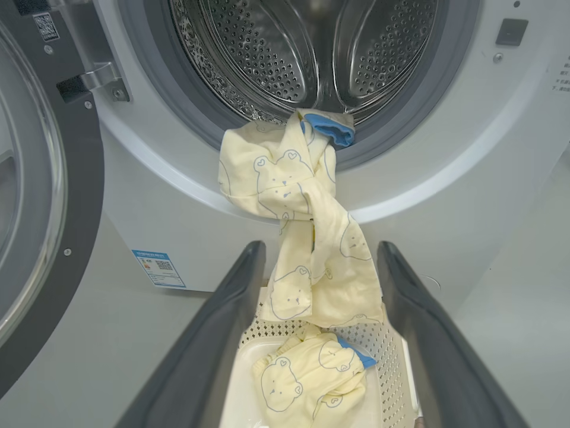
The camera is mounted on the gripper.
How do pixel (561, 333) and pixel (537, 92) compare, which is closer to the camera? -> The closer one is pixel (537, 92).
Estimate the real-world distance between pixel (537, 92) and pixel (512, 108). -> Roughly 2.5 cm.
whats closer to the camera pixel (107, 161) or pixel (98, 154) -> The closer one is pixel (98, 154).
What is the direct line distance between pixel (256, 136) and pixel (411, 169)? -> Straight line: 19.7 cm.
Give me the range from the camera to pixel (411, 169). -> Roughly 33.8 cm from the viewpoint.
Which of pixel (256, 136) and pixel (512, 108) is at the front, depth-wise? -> Pixel (512, 108) is closer to the camera.
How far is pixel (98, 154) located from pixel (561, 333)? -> It comes to 78.4 cm.
